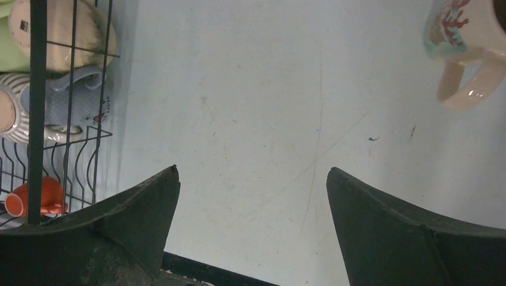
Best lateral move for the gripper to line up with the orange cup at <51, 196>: left.
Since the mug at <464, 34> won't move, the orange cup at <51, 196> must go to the right in the image to meet it.
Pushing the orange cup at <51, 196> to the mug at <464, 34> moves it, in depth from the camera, closer
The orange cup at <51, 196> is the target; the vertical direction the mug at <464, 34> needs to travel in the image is down.
